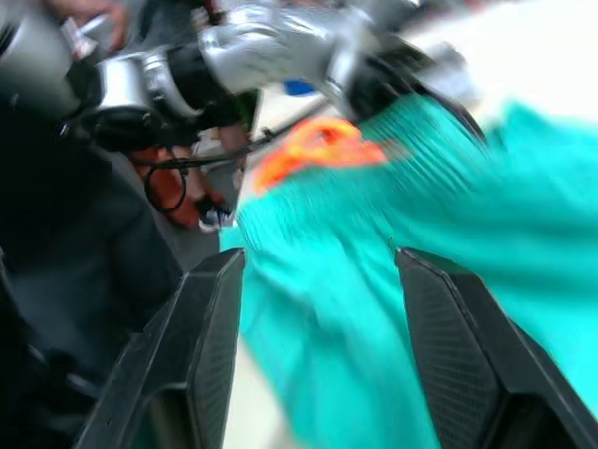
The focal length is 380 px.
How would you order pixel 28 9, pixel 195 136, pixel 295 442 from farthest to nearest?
1. pixel 195 136
2. pixel 28 9
3. pixel 295 442

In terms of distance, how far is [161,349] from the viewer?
6.1 centimetres

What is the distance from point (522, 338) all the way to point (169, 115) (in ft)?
1.021

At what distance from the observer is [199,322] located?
64mm

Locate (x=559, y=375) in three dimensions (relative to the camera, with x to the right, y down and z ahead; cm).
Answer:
(4.2, 2.4, 6.0)

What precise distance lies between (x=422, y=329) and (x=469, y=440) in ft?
0.081

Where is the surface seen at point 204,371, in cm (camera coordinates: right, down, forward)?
(-1.5, 2.4, 6.1)

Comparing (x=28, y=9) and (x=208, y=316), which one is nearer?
(x=208, y=316)

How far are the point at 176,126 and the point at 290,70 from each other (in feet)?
0.365

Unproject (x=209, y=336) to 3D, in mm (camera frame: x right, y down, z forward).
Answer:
(-15, 18, 63)

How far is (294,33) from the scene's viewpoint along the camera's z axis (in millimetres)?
263

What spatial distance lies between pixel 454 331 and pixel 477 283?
1.3 cm

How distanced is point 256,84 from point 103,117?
120mm

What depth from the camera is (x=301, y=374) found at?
18.4 cm

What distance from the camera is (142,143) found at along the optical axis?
31.9cm

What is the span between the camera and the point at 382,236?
0.197 metres

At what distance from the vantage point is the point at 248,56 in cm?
28.1

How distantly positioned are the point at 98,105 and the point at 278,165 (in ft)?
0.480

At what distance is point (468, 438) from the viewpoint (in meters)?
0.064

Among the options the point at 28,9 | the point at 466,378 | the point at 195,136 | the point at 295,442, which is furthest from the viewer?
the point at 195,136

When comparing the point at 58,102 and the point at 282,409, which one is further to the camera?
the point at 58,102

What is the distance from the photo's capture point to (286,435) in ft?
0.576

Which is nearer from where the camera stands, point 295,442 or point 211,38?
point 295,442
